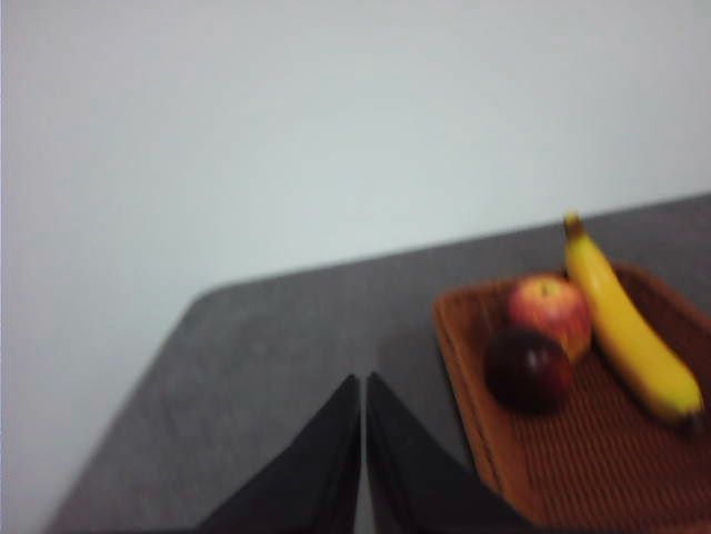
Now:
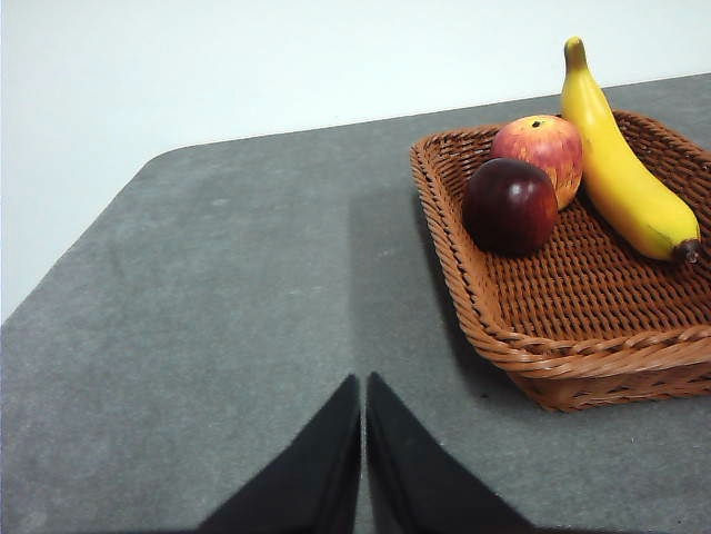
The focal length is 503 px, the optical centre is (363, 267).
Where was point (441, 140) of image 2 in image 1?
[460, 298]
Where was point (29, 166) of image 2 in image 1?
[83, 309]
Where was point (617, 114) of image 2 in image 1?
[618, 269]
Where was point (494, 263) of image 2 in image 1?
[519, 424]
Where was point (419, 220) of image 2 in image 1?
[445, 368]
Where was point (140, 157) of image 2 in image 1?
[184, 296]
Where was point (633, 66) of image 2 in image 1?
[632, 193]
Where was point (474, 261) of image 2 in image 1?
[500, 429]
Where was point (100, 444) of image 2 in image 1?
out of view
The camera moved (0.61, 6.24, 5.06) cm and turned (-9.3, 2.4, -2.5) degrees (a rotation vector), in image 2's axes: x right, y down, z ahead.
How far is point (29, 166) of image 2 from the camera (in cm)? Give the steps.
In image 1: (83, 309)
Lens distortion: small
Without the rotation = (83, 309) rotated by (9.3, -2.4, 2.5) degrees = (54, 214)
Parallax in y = 214 - 166 = 48 px
Pixels from centre = 214 - 267 = -53 px
Depth = (focal length · move down - pixels from centre · move ahead) / parallax = (503 · 6.24 - (-53) · 5.06) / 48 = (3138.72 - (-268.18)) / 48 = 3406.9 / 48 = 71.0 cm
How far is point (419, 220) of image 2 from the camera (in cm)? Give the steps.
In image 1: (445, 368)
Lens distortion: small
Without the rotation = (445, 368) rotated by (9.3, -2.4, 2.5) degrees = (419, 288)
Parallax in y = 288 - 220 = 68 px
Pixels from centre = 288 - 267 = 21 px
Depth = (focal length · move down - pixels from centre · move ahead) / parallax = (503 · 6.24 - 21 · 5.06) / 68 = (3138.72 - 106.26) / 68 = 3032.46 / 68 = 44.6 cm
